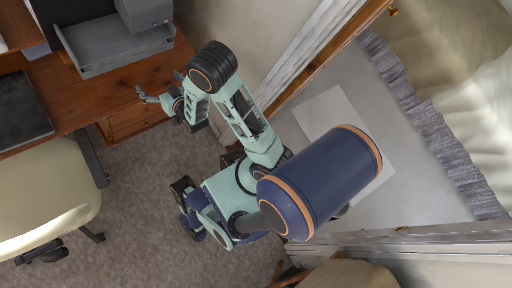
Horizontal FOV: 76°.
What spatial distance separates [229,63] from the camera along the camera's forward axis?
0.716m

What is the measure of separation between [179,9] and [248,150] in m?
1.147

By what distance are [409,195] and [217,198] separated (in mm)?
1916

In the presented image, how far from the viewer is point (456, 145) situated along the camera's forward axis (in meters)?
2.450

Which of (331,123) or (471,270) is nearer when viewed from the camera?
(471,270)

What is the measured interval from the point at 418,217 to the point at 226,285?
4.939 feet

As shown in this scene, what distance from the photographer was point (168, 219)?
1.850 metres

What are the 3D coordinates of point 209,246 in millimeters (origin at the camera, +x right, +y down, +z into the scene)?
(-267, 588, 1881)

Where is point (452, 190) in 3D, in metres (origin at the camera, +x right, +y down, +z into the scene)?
(1.565, 0.370, 2.609)

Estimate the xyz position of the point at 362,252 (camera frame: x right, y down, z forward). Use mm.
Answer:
(431, 439, 1327)

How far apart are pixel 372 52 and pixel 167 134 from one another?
5.766ft

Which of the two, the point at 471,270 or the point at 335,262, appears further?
the point at 335,262

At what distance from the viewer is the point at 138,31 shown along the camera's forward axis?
1.058 meters

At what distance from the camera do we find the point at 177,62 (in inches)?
54.16

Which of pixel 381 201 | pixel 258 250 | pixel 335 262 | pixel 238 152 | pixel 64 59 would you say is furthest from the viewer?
pixel 381 201

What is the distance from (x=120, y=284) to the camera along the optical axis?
1.684m

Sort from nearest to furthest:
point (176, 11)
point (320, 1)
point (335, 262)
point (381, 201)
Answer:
point (320, 1) → point (335, 262) → point (176, 11) → point (381, 201)

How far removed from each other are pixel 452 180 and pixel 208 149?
6.524ft

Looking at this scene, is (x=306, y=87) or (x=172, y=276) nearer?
(x=172, y=276)

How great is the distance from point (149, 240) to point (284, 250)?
80.2 cm

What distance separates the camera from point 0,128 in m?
1.062

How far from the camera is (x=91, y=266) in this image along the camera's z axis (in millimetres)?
1665

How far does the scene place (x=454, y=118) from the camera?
2.329m
